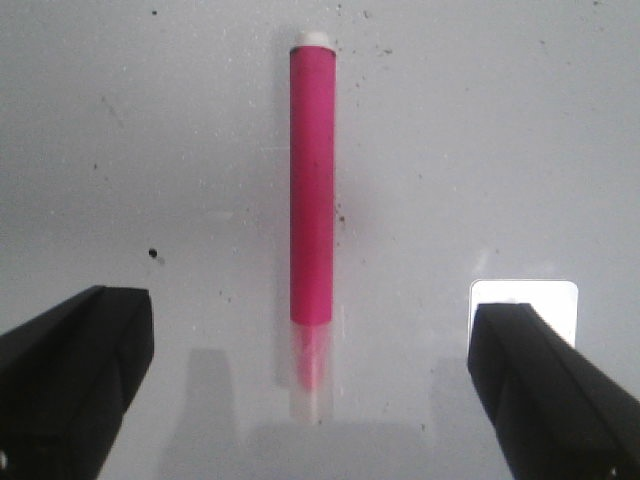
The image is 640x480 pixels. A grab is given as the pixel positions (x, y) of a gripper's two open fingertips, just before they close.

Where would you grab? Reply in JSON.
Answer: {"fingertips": [[259, 210], [363, 210]]}

